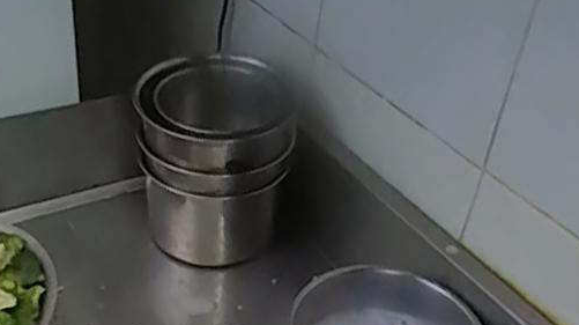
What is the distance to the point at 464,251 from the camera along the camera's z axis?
736 millimetres

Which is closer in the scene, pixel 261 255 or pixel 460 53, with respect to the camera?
pixel 261 255

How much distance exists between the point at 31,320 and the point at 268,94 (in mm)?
403

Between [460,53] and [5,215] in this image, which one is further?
[460,53]

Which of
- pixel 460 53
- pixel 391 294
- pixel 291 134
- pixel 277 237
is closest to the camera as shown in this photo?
pixel 391 294

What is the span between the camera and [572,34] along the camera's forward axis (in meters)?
0.767

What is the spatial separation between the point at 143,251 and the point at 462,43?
0.568m

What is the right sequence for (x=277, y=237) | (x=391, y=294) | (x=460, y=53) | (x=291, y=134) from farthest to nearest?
1. (x=460, y=53)
2. (x=277, y=237)
3. (x=291, y=134)
4. (x=391, y=294)

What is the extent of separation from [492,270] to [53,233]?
61.2 centimetres

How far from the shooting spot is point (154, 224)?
92.2 centimetres

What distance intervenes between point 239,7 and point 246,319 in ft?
1.616

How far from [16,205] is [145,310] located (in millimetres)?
225

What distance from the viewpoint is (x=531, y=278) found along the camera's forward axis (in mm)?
683

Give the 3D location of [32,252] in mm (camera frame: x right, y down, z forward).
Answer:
(-282, 99, 766)

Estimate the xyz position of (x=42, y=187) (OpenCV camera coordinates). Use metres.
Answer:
(-0.334, 0.034, 0.942)

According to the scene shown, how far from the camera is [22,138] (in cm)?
89.5

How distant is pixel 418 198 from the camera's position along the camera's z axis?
101.6 cm

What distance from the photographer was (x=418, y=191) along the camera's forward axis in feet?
3.339

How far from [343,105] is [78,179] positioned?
382 millimetres

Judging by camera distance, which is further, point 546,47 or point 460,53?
point 460,53

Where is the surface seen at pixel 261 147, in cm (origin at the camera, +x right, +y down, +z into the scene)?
(-3.2, -1.8, 81.5)

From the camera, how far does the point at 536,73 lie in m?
0.772

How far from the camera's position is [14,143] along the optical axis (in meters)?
0.891
